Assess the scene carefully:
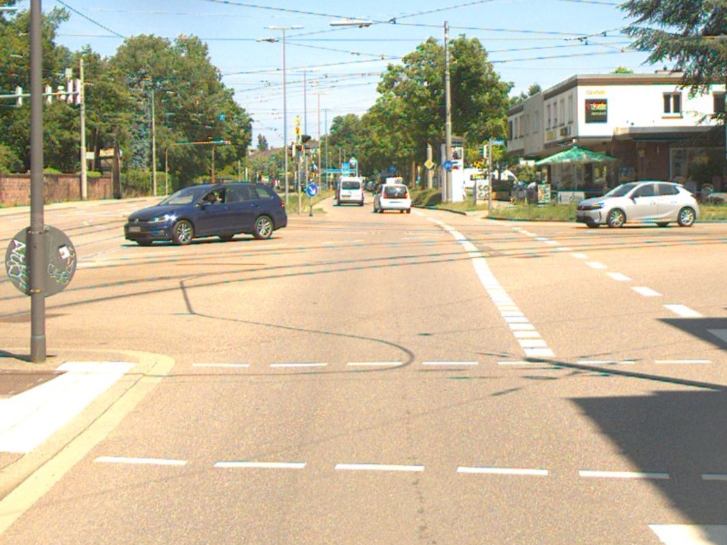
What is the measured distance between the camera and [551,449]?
8136 millimetres

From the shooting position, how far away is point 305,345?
13.3 m

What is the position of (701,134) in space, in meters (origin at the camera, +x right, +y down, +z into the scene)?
(16.58, -6.46, 66.86)

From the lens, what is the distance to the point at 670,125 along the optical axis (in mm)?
71711

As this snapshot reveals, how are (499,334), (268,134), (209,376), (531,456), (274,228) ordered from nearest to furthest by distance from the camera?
(531,456) < (209,376) < (499,334) < (274,228) < (268,134)

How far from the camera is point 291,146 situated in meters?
65.4

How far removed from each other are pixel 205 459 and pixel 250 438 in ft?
2.14

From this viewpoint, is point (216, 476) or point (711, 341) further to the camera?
point (711, 341)

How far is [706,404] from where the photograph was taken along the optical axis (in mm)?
9636

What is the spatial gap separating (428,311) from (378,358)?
14.5ft

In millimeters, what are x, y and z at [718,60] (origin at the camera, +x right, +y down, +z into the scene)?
(16199, -9199, 61775)

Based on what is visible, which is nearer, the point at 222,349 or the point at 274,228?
the point at 222,349

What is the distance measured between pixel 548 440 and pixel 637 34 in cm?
5651

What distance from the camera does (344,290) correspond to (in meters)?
19.3

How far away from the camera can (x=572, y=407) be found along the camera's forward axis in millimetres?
9576

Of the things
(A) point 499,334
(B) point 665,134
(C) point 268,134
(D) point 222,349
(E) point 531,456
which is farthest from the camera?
(B) point 665,134

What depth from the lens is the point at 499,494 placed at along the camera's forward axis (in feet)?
23.1

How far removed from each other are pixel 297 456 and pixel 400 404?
182 cm

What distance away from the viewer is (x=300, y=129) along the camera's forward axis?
215 ft

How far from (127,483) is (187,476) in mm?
318

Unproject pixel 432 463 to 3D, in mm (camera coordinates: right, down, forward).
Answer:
(388, 1016, 7756)

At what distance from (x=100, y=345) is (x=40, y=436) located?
4.91 metres

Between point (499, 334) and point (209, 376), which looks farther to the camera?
point (499, 334)
